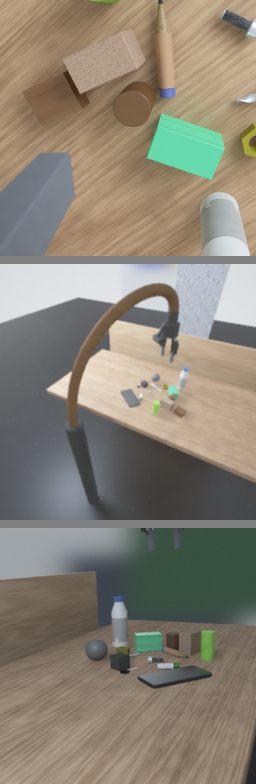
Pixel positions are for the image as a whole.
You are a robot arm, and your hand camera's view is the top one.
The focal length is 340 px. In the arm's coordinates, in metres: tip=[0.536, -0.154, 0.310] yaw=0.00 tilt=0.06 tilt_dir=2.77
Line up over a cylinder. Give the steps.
Cylinder: pixel (134, 104)
Going straight down, the gripper lands at: (187, 61)
Error right in the image ≈ -0.051 m
Error up in the image ≈ -0.033 m
Image right, in the arm's axes = (cos(yaw), sin(yaw)) = (cos(0.00), sin(0.00)) = (1.000, 0.000)
Image up, in the arm's axes = (-sin(yaw), cos(yaw)) = (0.000, 1.000)
Move = error right * image right + error up * image up = -0.051 * (1.000, 0.000) + (-0.033) * (0.000, 1.000) = (-0.051, -0.033) m
Goal = tip + move = (0.536, -0.154) + (-0.051, -0.033) = (0.485, -0.187) m
Distance to move = sqrt((-0.051)^2 + (-0.033)^2) = 0.061 m
Lined up before moving (within 0.02 m)? 0.061 >= 0.02, so no
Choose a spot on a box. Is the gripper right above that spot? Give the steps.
Box: pixel (105, 61)
Going straight down, the gripper lands at: (187, 61)
Error right in the image ≈ -0.073 m
Error up in the image ≈ 0.009 m
Image right, in the arm's axes = (cos(yaw), sin(yaw)) = (cos(0.00), sin(0.00)) = (1.000, 0.000)
Image up, in the arm's axes = (-sin(yaw), cos(yaw)) = (0.000, 1.000)
Move = error right * image right + error up * image up = -0.073 * (1.000, 0.000) + 0.009 * (0.000, 1.000) = (-0.073, 0.009) m
Goal = tip + move = (0.536, -0.154) + (-0.073, 0.009) = (0.463, -0.145) m
Distance to move = sqrt((-0.073)^2 + 0.009^2) = 0.074 m
Lined up (within 0.02 m)? 0.074 >= 0.02, so no
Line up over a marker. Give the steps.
Marker: pixel (164, 54)
Going straight down, the gripper lands at: (187, 61)
Error right in the image ≈ -0.023 m
Error up in the image ≈ 0.010 m
Image right, in the arm's axes = (cos(yaw), sin(yaw)) = (cos(0.00), sin(0.00)) = (1.000, 0.000)
Image up, in the arm's axes = (-sin(yaw), cos(yaw)) = (0.000, 1.000)
Move = error right * image right + error up * image up = -0.023 * (1.000, 0.000) + 0.010 * (0.000, 1.000) = (-0.023, 0.010) m
Goal = tip + move = (0.536, -0.154) + (-0.023, 0.010) = (0.513, -0.144) m
Distance to move = sqrt((-0.023)^2 + 0.010^2) = 0.025 m
Lined up before moving (within 0.02 m)? 0.025 >= 0.02, so no
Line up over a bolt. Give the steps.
Bolt: pixel (242, 23)
Going straight down, the gripper lands at: (187, 61)
Error right in the image ≈ 0.055 m
Error up in the image ≈ 0.037 m
Image right, in the arm's axes = (cos(yaw), sin(yaw)) = (cos(0.00), sin(0.00)) = (1.000, 0.000)
Image up, in the arm's axes = (-sin(yaw), cos(yaw)) = (0.000, 1.000)
Move = error right * image right + error up * image up = 0.055 * (1.000, 0.000) + 0.037 * (0.000, 1.000) = (0.055, 0.037) m
Goal = tip + move = (0.536, -0.154) + (0.055, 0.037) = (0.591, -0.117) m
Distance to move = sqrt(0.055^2 + 0.037^2) = 0.066 m
Lined up before moving (within 0.02 m)? 0.066 >= 0.02, so no
